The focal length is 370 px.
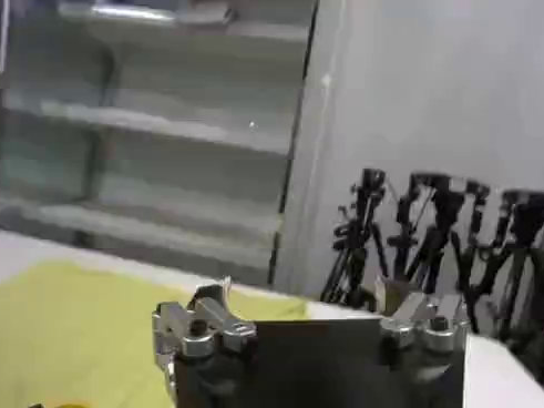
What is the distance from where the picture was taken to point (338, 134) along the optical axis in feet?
3.87

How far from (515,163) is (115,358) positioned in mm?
1211

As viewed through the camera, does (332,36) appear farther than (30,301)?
Yes

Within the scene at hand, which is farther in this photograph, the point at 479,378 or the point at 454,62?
the point at 454,62

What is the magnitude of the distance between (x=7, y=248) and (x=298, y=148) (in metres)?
0.73

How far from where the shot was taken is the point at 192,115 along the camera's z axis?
3.989 ft

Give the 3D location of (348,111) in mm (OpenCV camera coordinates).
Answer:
(247, -296, 1168)

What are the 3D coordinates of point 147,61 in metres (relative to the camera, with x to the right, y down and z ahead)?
(-0.404, -0.466, 1.238)

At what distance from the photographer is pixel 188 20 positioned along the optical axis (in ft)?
3.74

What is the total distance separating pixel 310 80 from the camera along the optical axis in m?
1.08

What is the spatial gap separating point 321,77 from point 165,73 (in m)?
0.52

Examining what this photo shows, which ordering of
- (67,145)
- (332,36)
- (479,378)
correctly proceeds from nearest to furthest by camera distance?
(479,378)
(332,36)
(67,145)

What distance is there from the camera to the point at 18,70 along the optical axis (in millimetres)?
1183

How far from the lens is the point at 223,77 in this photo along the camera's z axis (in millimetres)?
1193

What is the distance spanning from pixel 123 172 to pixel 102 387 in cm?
105.6

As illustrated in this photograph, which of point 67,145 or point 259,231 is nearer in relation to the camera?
point 259,231

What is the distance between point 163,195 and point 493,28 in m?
1.18

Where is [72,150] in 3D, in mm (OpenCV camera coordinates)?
(-715, -193, 1370)

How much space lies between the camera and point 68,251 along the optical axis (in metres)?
0.62

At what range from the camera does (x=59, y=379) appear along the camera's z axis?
0.33m

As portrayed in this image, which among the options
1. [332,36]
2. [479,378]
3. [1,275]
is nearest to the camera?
[479,378]

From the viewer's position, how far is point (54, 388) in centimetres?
31.9

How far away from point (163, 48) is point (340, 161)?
0.68 metres
